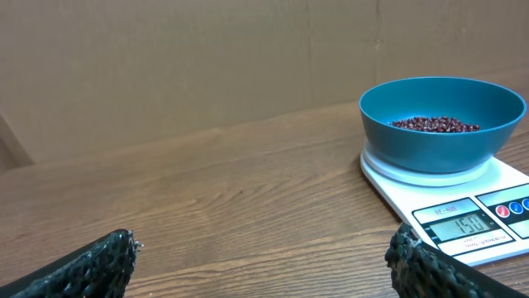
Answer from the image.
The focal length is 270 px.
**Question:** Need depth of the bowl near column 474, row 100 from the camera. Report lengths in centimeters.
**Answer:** Roughly 34.6 cm from the viewpoint.

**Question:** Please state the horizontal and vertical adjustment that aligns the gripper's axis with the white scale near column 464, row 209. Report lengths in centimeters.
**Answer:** The gripper should go 20.7 cm to the right and 10.5 cm down.

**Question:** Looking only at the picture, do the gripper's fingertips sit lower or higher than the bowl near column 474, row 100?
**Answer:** In the picture, the gripper's fingertips appear lower than the bowl near column 474, row 100.

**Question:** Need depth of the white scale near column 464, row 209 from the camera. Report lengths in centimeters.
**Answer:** Roughly 27.7 cm from the viewpoint.

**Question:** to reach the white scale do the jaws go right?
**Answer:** yes

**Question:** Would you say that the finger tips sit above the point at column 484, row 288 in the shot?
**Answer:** Yes.

